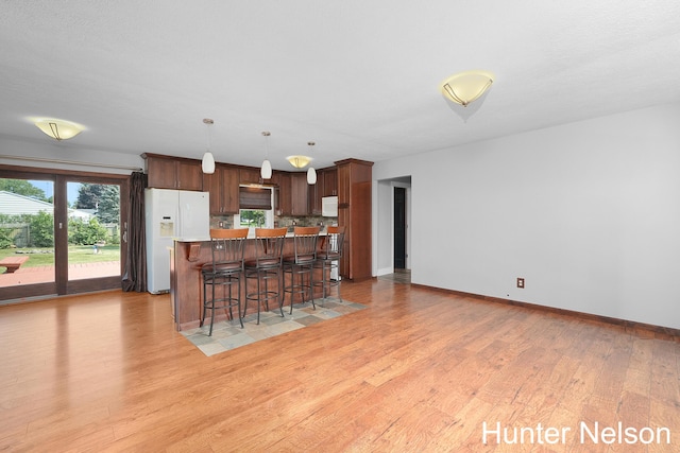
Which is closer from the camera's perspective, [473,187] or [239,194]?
[473,187]

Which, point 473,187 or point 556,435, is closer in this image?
point 556,435

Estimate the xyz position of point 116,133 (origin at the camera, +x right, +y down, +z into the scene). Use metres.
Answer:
(-3.13, -1.31, 4.15)

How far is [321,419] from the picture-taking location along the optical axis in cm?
188

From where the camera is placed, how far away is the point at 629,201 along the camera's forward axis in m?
3.49

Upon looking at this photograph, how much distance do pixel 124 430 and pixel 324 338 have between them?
5.81 ft

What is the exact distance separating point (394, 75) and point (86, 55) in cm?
241

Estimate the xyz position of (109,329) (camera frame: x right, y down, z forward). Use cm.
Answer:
(-268, 120, 347)

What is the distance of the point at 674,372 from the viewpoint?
2438 millimetres

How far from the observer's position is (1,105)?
3.17m

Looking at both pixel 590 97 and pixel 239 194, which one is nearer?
pixel 590 97

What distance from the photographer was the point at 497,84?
8.99 ft

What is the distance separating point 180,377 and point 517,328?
3528 millimetres

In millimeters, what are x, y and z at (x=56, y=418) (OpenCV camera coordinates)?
(-1808, 1228, 1896)

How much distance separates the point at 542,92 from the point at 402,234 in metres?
4.99

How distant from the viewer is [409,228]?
7645 millimetres

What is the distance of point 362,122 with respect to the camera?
12.5ft

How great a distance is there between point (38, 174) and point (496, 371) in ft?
22.8

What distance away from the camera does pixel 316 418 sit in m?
1.89

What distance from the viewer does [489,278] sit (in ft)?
15.3

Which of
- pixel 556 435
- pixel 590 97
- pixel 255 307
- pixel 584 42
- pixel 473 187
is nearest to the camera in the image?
pixel 556 435

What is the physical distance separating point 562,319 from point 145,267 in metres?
6.63

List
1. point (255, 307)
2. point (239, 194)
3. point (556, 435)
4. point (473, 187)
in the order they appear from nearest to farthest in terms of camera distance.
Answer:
1. point (556, 435)
2. point (255, 307)
3. point (473, 187)
4. point (239, 194)
